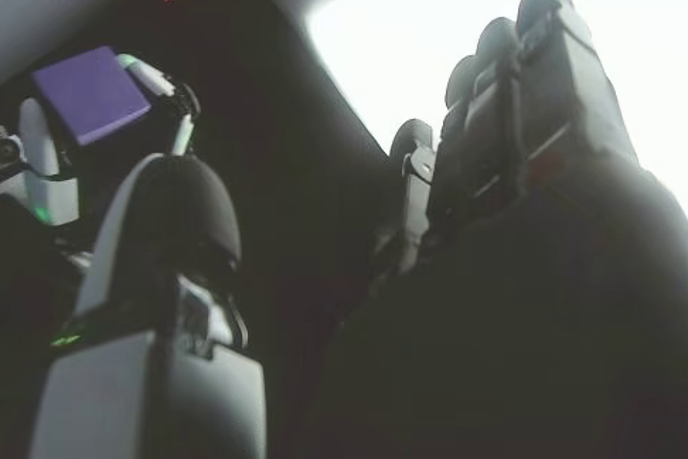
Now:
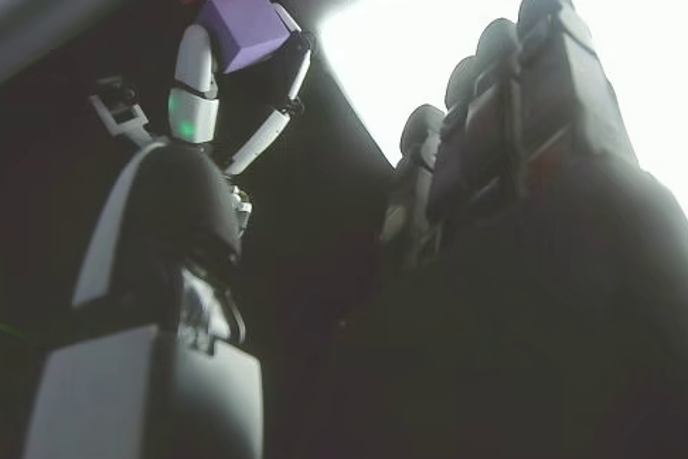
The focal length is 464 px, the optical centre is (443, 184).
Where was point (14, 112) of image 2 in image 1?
[8, 120]
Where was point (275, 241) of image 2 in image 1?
[275, 238]
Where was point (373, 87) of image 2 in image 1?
[364, 78]
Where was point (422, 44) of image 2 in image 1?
[411, 31]
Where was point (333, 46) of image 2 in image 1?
[323, 39]
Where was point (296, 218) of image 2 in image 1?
[295, 214]
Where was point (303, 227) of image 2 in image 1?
[303, 223]
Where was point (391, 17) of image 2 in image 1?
[378, 5]
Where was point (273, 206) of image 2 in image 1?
[272, 202]
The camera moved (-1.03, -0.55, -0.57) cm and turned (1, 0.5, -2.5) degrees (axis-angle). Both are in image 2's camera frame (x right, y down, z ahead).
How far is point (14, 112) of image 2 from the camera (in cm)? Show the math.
In image 1: (8, 120)
Lens distortion: too large to triangulate
Depth by eye: about 71.3 cm
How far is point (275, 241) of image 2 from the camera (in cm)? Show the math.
In image 1: (275, 238)
Lens distortion: small
Without the rotation = (275, 238) rotated by (-1, -0.5, 2.5) degrees = (268, 239)
Disparity in x = 268 - 275 = -7 px, too small to triangulate
Depth by eye: about 84.2 cm
